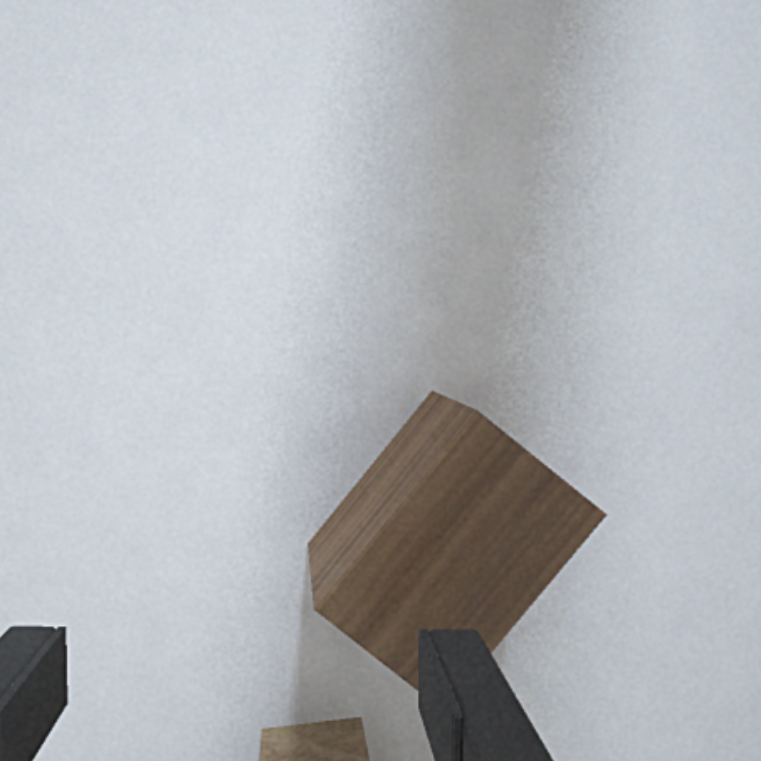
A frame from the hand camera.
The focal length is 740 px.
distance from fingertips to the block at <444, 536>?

4.8 cm.

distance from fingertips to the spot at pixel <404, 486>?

5.1 cm.

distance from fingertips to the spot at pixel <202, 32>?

15.2 cm.

